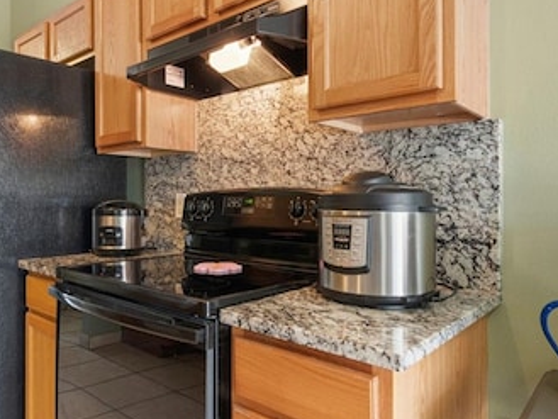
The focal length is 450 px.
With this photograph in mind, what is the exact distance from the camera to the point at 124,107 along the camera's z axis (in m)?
1.92

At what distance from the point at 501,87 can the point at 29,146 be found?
1823 millimetres

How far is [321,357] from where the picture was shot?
94 centimetres

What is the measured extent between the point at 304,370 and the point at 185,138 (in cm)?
138

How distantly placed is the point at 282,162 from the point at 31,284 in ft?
3.85

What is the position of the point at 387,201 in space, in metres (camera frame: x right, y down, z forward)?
(0.24, -0.02, 1.06)

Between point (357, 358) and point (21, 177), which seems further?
point (21, 177)

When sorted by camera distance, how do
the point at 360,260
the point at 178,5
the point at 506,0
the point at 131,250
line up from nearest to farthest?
the point at 360,260
the point at 506,0
the point at 178,5
the point at 131,250

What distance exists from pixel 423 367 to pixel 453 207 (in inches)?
22.6

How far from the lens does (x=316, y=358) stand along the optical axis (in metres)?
0.94

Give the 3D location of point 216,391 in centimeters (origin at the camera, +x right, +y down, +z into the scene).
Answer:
(-16, 44, 108)

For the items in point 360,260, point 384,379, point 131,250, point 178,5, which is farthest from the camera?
point 131,250

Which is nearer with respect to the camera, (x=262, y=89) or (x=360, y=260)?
(x=360, y=260)

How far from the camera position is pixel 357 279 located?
43.1 inches

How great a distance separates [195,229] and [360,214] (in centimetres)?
98

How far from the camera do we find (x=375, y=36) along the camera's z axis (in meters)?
1.19

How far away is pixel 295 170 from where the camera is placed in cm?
173

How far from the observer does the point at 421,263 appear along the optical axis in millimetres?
1109

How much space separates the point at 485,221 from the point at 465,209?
0.20 ft

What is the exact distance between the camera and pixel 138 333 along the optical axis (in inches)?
48.1

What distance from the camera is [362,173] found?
1.25m

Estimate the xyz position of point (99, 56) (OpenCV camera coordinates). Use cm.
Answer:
(-86, -73, 204)

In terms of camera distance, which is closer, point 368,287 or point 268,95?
point 368,287
